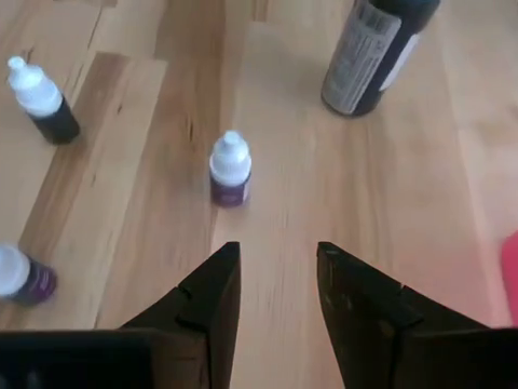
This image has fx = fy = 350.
If a tracker's offset is estimated x minus true x (rightward positive), and it put the estimate on the small white-capped bottle at (229, 160) when the truth was the large dark bottle at (387, 22), is the offset positive or negative?
A) positive
B) negative
Answer: B
If the aim is to nudge the small white-capped bottle at (229, 160) so it ends up further from the large dark bottle at (387, 22), should the gripper contact the small white-capped bottle at (229, 160) on its left or right side from the camera's perspective?
A) left
B) right
Answer: B
